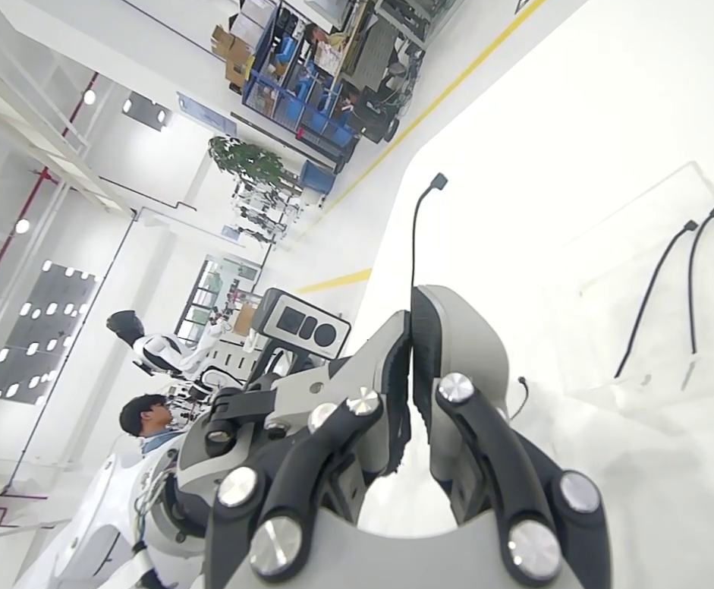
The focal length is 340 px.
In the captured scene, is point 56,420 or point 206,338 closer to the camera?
point 206,338

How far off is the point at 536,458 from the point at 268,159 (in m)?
5.763

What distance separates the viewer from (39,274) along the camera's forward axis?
19.319 feet

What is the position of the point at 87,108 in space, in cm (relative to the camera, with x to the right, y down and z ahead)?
(-390.0, -274.9, 588.1)

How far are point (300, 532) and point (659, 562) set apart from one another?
0.574 ft

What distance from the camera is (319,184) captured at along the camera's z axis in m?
5.372

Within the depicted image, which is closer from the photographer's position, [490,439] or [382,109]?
[490,439]

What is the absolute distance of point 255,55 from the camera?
438.9 centimetres

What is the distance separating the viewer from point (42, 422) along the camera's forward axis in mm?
5711

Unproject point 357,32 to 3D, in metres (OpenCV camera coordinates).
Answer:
(0.055, -2.597, 3.511)

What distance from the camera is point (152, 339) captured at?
106.23 inches

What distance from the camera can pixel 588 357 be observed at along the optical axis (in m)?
0.189

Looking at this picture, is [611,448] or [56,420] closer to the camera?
[611,448]

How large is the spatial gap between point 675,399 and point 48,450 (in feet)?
24.847

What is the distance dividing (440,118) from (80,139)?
5778 mm

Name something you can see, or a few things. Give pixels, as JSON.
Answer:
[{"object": "black zip tie", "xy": [414, 244]}]

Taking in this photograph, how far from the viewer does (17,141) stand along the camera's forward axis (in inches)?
200.24

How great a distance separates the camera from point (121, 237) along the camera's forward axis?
20.457ft
